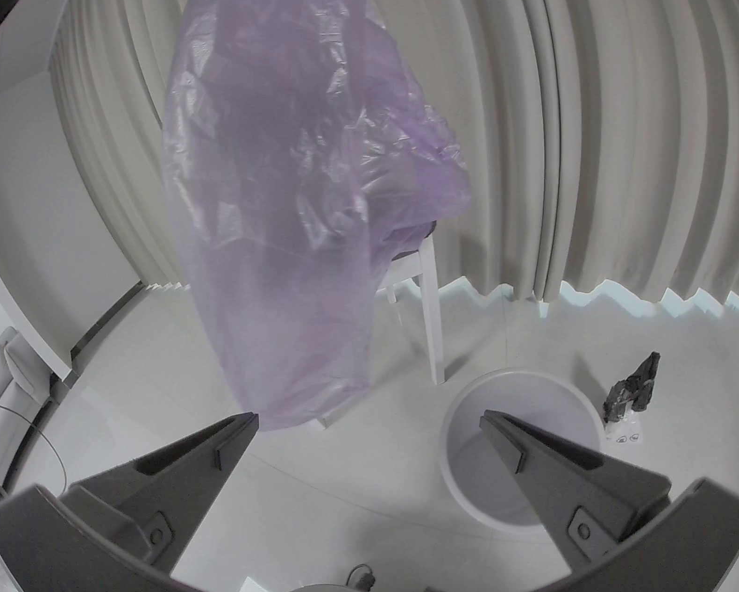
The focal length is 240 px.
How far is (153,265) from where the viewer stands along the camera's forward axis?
1691 millimetres

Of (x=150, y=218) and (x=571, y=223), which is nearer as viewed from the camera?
(x=571, y=223)

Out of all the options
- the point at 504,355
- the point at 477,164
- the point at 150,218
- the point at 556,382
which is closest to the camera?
the point at 556,382

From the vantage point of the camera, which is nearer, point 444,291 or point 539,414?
point 539,414

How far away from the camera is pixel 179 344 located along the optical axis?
1060 mm

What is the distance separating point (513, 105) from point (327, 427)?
3.063 feet

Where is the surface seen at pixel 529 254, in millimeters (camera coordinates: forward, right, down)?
(619, 463, -119)

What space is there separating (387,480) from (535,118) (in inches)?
34.09

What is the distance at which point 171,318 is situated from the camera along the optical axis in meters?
1.332

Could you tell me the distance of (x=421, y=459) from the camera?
0.463 m

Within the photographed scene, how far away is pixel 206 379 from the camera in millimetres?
816

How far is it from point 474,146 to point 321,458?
85.2 cm

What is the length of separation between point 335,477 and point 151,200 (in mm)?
1823

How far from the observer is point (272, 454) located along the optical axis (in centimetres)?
54.1

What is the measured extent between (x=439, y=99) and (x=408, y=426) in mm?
809

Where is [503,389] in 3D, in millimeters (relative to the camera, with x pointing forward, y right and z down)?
(347, 217, 150)

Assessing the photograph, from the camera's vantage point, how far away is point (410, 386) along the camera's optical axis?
2.022ft

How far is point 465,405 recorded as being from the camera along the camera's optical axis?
13.17 inches

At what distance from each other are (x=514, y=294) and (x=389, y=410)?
0.540m

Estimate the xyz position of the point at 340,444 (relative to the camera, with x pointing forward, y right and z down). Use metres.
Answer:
(0.534, -0.069, 0.364)

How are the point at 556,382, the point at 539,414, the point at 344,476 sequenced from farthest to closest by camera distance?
the point at 344,476, the point at 539,414, the point at 556,382

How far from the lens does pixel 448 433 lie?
0.291m

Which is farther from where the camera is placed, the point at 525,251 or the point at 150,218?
the point at 150,218
